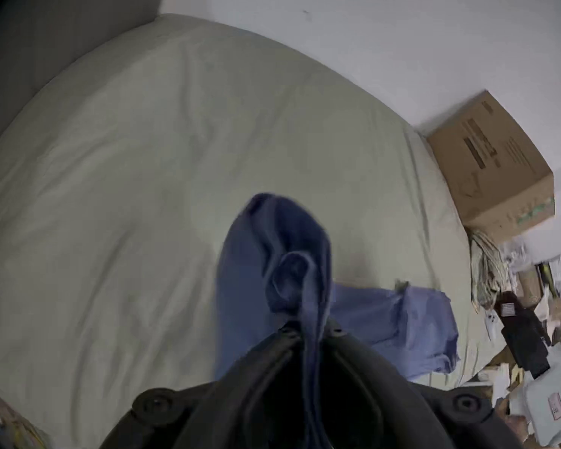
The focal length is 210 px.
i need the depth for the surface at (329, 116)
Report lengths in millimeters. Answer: 537 mm
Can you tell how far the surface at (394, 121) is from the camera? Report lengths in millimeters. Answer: 813 mm
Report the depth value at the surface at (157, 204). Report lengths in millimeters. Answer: 255 mm
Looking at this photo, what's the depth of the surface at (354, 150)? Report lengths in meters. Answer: 0.506 m
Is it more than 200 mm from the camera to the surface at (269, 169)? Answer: yes
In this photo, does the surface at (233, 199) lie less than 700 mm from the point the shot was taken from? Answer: yes
